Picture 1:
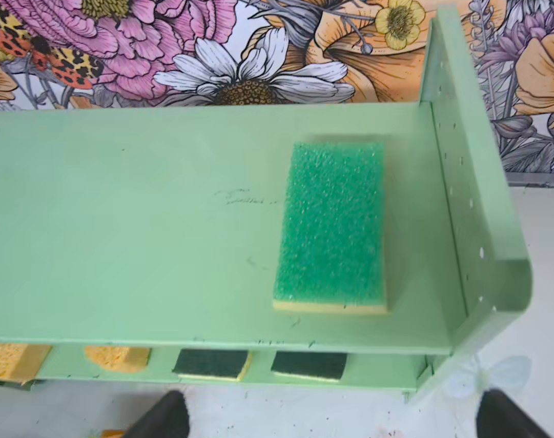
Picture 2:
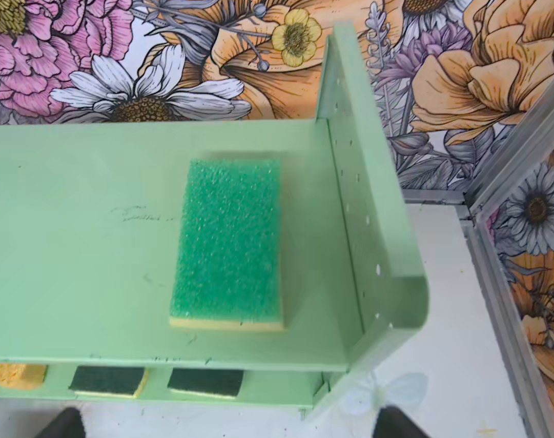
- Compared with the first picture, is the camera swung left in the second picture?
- no
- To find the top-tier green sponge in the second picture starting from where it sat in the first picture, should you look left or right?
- left
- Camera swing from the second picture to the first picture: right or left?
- left
